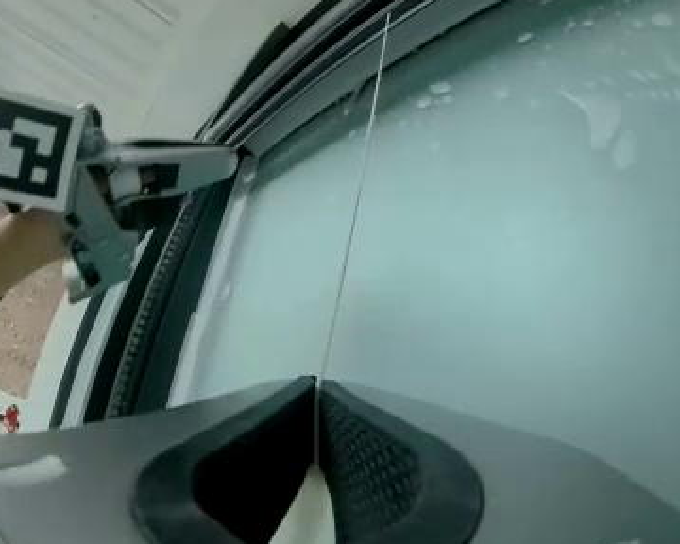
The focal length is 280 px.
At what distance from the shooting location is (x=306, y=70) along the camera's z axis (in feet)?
1.413

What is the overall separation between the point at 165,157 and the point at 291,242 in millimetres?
259

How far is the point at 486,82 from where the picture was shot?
0.272 m

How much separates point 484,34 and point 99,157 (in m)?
0.457

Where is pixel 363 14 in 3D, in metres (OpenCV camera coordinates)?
(0.043, -0.388, 0.333)

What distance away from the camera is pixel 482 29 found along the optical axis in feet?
0.957

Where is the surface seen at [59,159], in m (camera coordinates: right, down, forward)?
(-0.165, -0.062, 0.115)

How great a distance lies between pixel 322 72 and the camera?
1.410 feet

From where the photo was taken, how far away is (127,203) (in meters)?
0.184

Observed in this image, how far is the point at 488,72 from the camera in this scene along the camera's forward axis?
27.2 cm

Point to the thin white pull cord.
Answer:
(357,203)

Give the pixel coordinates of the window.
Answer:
(622, 242)

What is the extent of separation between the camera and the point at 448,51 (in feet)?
1.066

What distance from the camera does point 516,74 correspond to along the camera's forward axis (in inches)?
9.70

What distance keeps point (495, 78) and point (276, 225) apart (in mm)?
385

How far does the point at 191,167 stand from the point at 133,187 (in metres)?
0.049
